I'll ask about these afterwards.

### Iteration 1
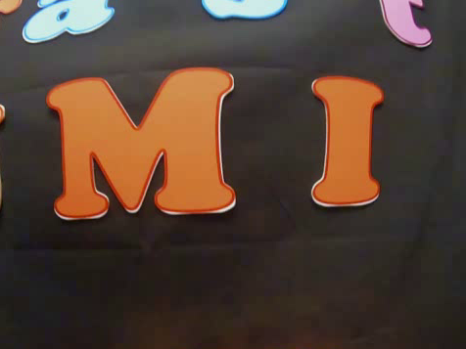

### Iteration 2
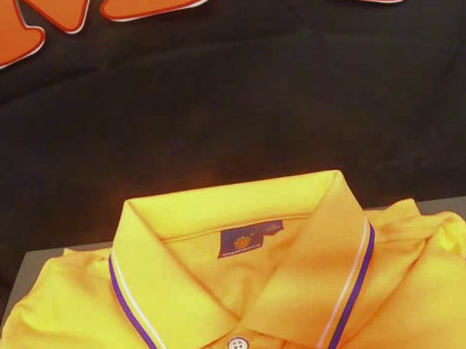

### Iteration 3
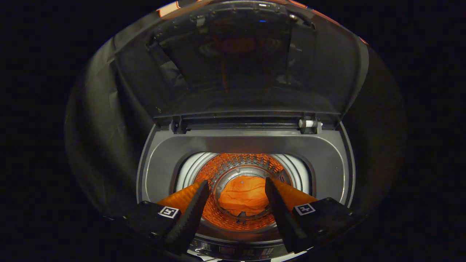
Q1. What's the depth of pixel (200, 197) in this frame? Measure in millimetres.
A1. 105 millimeters.

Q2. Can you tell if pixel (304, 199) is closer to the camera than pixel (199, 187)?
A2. Yes.

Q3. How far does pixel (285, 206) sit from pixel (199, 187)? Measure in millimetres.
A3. 100 millimeters.

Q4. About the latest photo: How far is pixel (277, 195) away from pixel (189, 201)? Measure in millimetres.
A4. 91 millimeters.

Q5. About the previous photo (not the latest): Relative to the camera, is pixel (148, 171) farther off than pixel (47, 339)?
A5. Yes.

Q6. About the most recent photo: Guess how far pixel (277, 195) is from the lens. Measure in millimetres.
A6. 101 millimeters.

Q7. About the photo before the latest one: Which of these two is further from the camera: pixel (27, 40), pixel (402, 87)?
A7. Pixel (402, 87).

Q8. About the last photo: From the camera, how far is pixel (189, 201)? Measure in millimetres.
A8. 90 millimeters.

